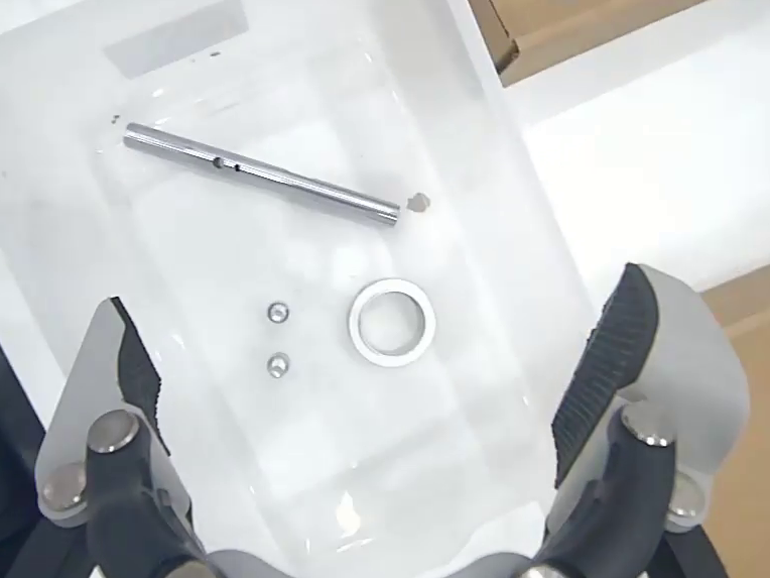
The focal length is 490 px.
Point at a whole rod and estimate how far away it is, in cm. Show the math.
Pixel: (259, 176)
Edges: (125, 132), (399, 214)
Size in pixels = sqrt((399 - 125)^2 + (214 - 132)^2) = 286 px
Physical size: about 15.7 cm
Distance from the camera = focal length * physical size / size in pixels = 490 * 15.7 / 286 = 26.9 cm
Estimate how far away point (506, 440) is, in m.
0.297
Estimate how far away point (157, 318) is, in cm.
26.6
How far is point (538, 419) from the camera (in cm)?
30.0
